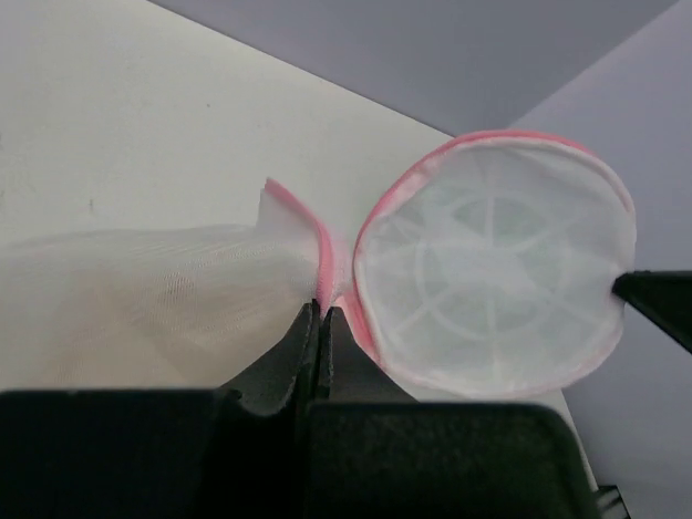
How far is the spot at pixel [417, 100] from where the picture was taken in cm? The camera is 81.5 cm from the spot at pixel [417, 100].
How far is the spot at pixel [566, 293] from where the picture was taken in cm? The camera is 24.6 cm from the spot at pixel [566, 293].
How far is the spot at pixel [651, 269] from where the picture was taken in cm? The camera is 71.4 cm from the spot at pixel [651, 269].
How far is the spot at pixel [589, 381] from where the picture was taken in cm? The camera is 77.0 cm from the spot at pixel [589, 381].
